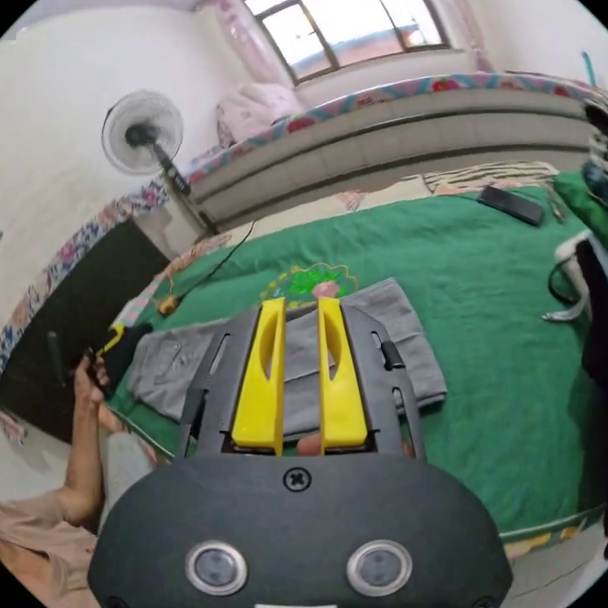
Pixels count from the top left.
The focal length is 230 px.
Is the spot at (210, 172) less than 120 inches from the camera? Yes
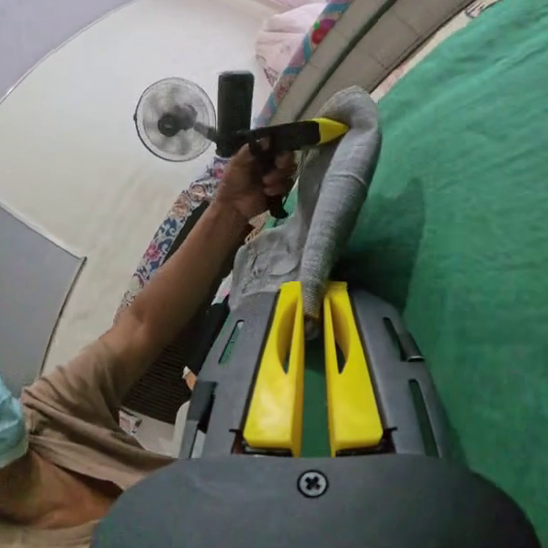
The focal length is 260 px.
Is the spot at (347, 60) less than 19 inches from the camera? No
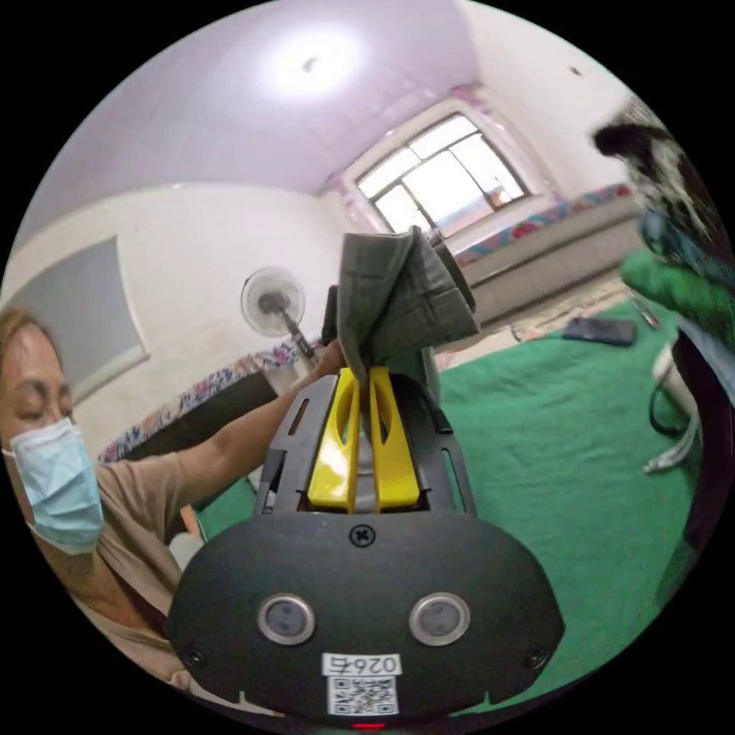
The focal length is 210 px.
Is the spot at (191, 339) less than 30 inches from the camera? No
